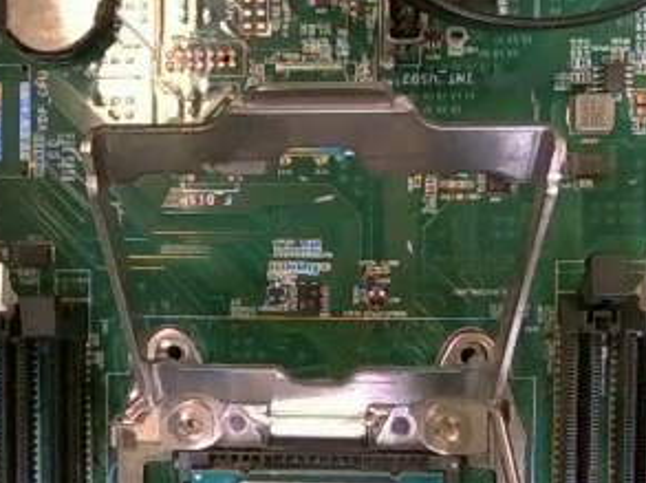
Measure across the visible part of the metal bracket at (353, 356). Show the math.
Real size ~ 7.0 cm
Edge pixels: (130, 353), (513, 359)
Size in pixels = sqrt((513 - 130)**2 + (359 - 353)**2) = 383 px
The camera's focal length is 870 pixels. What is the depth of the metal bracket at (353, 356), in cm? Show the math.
Depth = focal length * real size / size in pixels = 870 * 7.0 / 383 = 15.9 cm
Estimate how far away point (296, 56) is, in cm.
16.2
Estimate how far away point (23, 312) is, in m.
0.148
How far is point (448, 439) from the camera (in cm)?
15.6
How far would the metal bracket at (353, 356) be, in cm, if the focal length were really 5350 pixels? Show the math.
Depth = focal length * real size / size in pixels = 5350 * 7.0 / 383 = 97.8 cm
